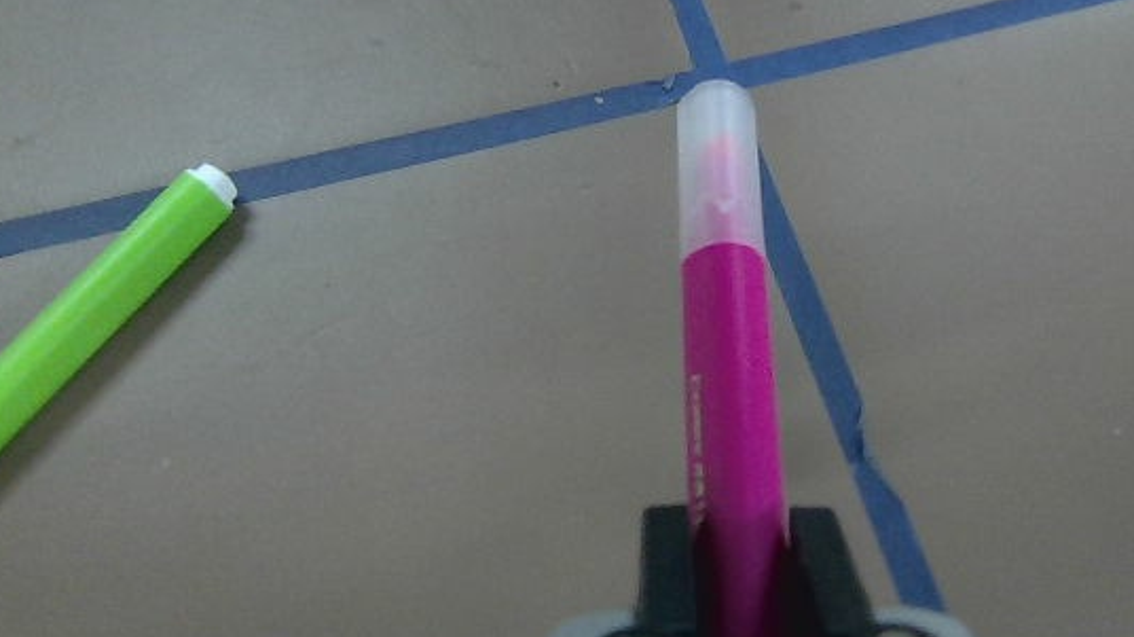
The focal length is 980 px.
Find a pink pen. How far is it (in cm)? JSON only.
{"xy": [728, 411], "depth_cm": 15.4}
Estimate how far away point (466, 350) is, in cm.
25.0
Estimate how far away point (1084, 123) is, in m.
0.295
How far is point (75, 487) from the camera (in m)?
0.228
